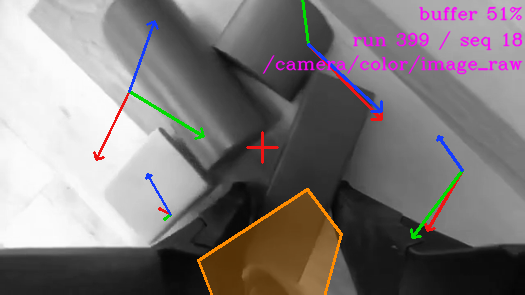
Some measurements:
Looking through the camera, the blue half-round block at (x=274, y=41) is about 8.9 centimeters away.
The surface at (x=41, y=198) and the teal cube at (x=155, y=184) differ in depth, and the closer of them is the teal cube at (x=155, y=184).
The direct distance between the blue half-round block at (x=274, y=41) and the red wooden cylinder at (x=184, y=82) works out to 3.3 centimeters.
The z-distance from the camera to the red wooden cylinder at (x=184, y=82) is 8.6 centimeters.
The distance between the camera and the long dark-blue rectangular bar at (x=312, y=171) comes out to 9.3 centimeters.
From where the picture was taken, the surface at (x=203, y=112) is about 8.6 centimeters away.
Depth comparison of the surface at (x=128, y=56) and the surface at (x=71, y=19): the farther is the surface at (x=71, y=19).
